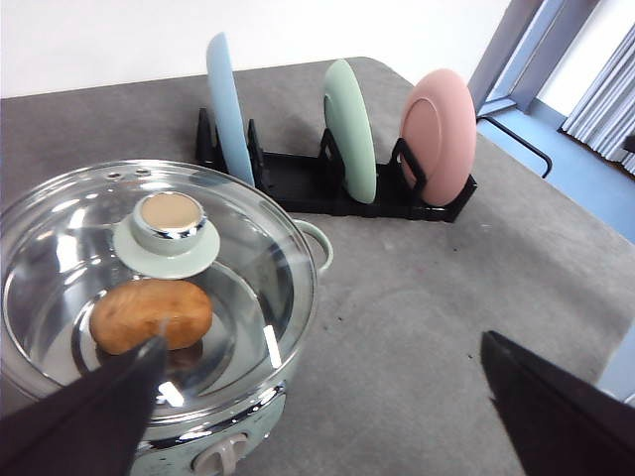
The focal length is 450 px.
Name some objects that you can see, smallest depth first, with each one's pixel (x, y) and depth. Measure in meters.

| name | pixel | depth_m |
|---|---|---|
| glass pot lid | [62, 255] | 0.368 |
| blue plate | [224, 97] | 0.492 |
| green plate | [345, 113] | 0.554 |
| pink plate | [438, 125] | 0.617 |
| black dish rack | [299, 183] | 0.683 |

